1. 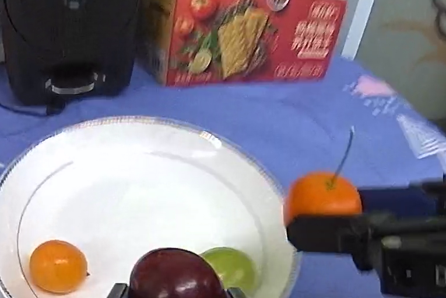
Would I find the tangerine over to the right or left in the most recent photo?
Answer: right
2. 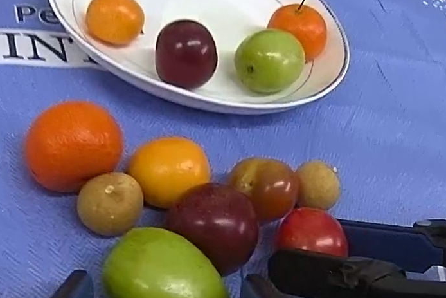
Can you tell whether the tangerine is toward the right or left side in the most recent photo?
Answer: left
